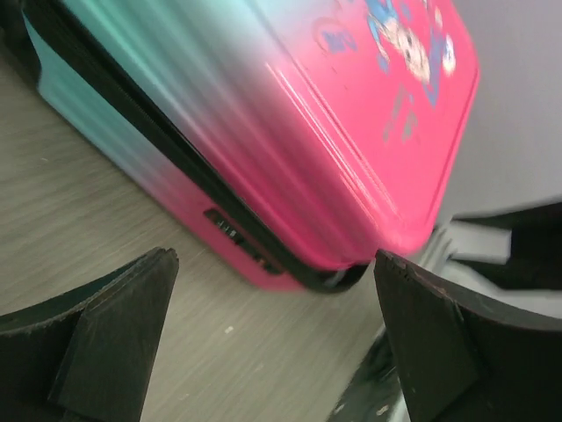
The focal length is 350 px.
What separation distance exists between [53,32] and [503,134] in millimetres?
699

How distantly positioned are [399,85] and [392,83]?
0.013 m

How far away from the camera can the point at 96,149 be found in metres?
0.338

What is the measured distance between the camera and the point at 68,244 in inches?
11.99

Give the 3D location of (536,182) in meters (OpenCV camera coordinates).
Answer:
(0.481, -0.057, 0.643)

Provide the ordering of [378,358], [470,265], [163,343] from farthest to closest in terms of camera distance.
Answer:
[378,358] → [470,265] → [163,343]

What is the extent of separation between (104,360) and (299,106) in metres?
0.175

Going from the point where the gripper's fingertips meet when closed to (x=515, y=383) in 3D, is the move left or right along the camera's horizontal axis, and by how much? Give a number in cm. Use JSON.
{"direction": "right", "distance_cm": 4.6}

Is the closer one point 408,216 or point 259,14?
point 259,14

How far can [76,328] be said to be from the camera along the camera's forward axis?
77 mm

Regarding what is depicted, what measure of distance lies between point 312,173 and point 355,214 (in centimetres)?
4.5

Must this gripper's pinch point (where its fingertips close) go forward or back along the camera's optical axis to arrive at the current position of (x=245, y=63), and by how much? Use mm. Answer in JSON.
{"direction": "forward", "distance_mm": 55}

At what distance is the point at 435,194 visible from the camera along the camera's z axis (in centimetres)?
30.9

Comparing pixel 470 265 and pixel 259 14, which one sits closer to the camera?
pixel 259 14

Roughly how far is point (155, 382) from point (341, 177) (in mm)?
263

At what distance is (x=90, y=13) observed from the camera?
0.218 m

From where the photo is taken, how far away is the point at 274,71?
208 mm

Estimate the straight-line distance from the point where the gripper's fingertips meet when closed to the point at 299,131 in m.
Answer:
0.103

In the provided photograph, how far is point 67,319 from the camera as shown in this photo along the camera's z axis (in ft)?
0.243

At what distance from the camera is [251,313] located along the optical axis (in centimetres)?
41.7

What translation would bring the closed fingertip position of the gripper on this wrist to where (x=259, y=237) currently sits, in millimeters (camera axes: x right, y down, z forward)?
(-17, 4, 163)

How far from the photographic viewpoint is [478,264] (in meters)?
0.375

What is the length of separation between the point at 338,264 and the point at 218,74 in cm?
18.3

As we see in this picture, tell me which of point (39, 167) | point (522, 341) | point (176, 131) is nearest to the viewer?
point (522, 341)

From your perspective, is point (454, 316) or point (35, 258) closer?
point (454, 316)

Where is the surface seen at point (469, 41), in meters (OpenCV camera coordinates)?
(0.254, -0.232, 0.462)

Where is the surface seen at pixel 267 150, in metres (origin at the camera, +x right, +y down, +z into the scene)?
(-0.010, -0.043, 0.242)
